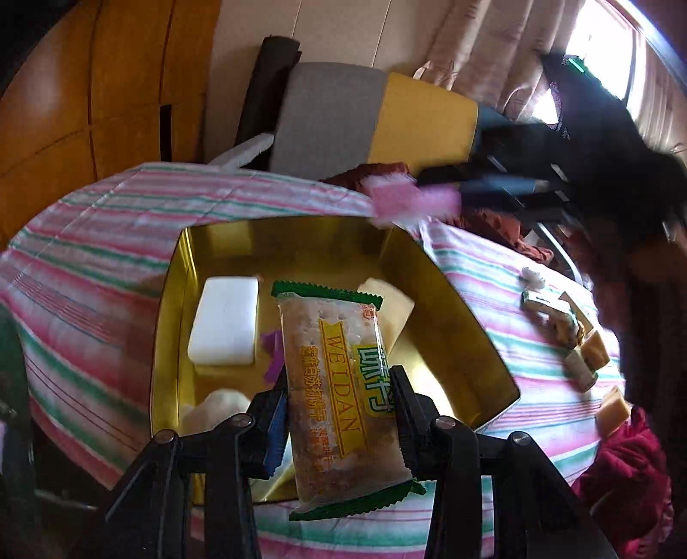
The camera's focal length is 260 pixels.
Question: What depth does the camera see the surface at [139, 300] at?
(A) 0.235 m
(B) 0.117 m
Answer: (A)

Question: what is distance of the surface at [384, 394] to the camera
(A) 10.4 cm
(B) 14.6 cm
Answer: (A)

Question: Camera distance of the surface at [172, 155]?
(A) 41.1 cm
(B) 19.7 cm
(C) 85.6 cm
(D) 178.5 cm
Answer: (C)

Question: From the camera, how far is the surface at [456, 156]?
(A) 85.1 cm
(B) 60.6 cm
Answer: (A)

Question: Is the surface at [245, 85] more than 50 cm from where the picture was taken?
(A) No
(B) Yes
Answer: (B)

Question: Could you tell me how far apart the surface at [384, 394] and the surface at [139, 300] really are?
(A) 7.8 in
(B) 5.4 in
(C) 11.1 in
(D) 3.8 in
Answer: (C)

